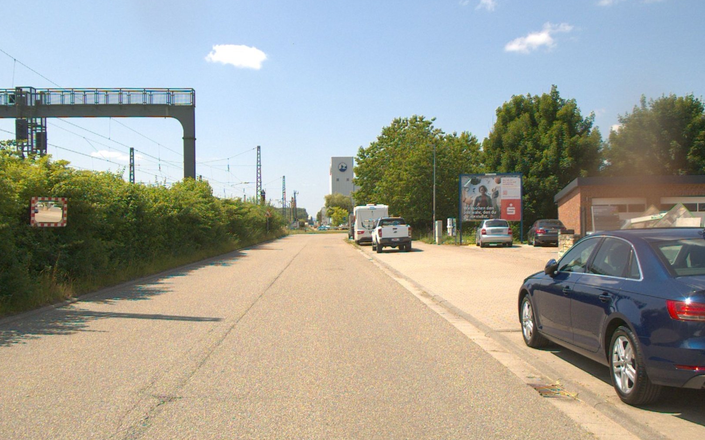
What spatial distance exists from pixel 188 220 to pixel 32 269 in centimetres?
1551

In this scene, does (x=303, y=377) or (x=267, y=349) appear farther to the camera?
(x=267, y=349)

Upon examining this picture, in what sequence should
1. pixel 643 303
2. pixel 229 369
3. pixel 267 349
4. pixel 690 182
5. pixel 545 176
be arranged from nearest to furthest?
pixel 643 303, pixel 229 369, pixel 267 349, pixel 690 182, pixel 545 176

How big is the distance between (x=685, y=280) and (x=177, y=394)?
4362mm

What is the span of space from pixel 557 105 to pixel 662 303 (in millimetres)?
43012

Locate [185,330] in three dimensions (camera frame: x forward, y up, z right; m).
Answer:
(9.89, -1.49, -2.37)

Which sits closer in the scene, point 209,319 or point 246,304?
point 209,319

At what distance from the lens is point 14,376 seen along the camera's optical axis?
6846mm

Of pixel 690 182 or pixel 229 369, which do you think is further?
pixel 690 182

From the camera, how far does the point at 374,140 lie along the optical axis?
60623 mm

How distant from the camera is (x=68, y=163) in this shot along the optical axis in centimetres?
1461

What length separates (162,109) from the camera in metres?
43.9

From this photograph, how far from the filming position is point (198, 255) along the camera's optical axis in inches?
1081

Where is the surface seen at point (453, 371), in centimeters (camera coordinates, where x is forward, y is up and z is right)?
(748, -154, 107)

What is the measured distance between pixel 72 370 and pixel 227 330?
9.67 ft

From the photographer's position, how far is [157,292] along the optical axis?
50.6 feet

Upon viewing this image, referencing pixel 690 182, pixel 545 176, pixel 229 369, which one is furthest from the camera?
pixel 545 176

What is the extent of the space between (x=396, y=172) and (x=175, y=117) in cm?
1943

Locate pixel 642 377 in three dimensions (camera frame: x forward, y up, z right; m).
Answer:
(5.92, -1.25, 2.42)

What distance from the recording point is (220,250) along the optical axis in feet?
107

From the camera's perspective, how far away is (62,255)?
13.8m

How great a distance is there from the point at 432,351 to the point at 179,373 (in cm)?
311

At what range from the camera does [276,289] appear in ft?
53.4
